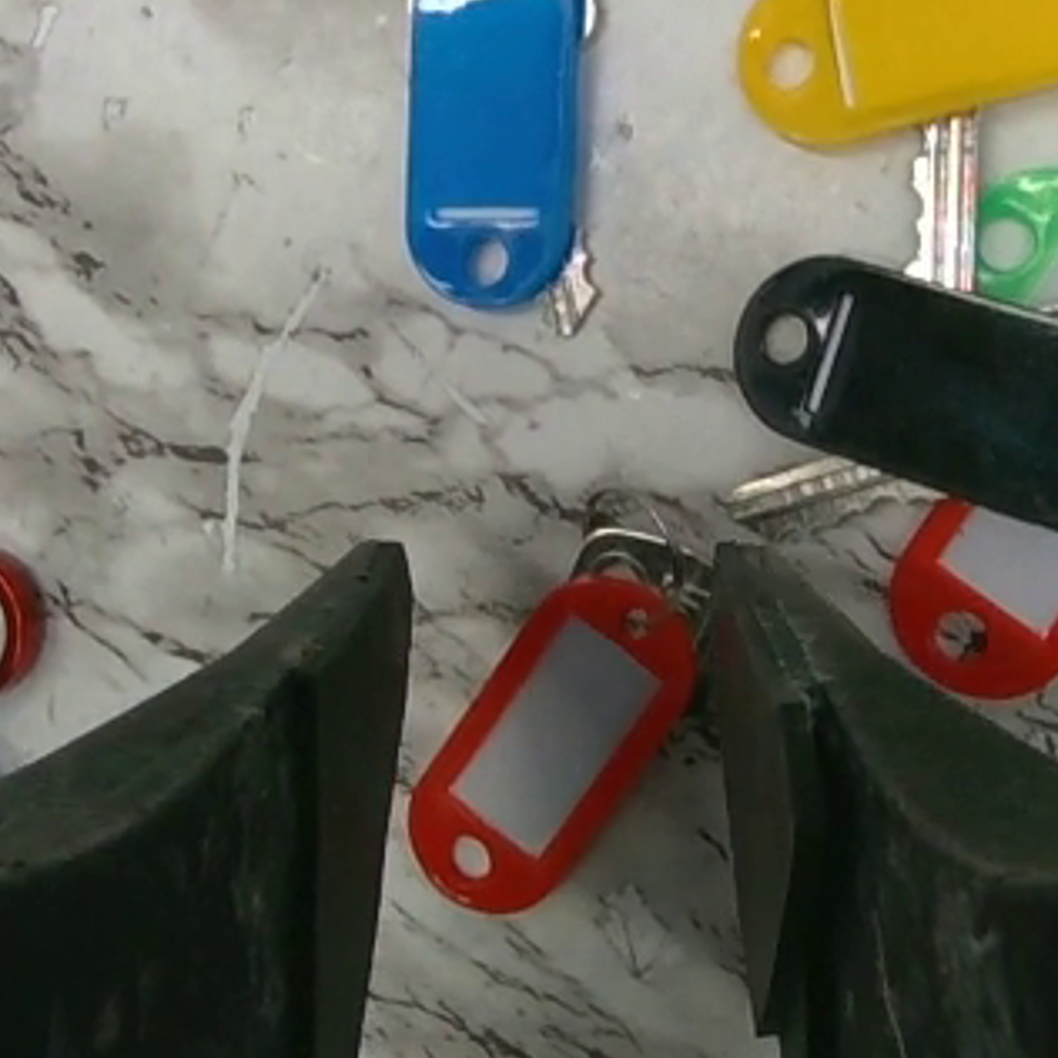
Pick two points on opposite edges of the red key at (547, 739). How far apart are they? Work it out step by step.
Physical size ≈ 2.2 cm
Opposite edges: (481, 693), (625, 792)
Size in the image = √((625 - 481)² + (792 - 693)²) = 175 px
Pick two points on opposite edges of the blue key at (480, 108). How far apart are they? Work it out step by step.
Physical size ≈ 2.2 cm
Opposite edges: (413, 106), (580, 111)
Size in the image = √((580 - 413)² + (111 - 106)²) = 167 px
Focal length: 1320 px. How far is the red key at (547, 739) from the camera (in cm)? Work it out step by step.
Distance = focal length · physical size / size in the image = 1320 · 2.2 / 175 = 16.6 cm
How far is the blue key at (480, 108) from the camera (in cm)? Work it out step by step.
Distance = focal length · physical size / size in the image = 1320 · 2.2 / 167 = 17.4 cm
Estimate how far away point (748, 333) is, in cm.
15.8
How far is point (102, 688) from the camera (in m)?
0.18
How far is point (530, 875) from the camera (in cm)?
16.6
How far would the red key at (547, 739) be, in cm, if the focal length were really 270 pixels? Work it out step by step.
Distance = focal length · physical size / size in the image = 270 · 2.2 / 175 = 3.4 cm
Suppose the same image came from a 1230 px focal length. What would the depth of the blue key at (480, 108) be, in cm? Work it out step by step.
Distance = focal length · physical size / size in the image = 1230 · 2.2 / 167 = 16.2 cm
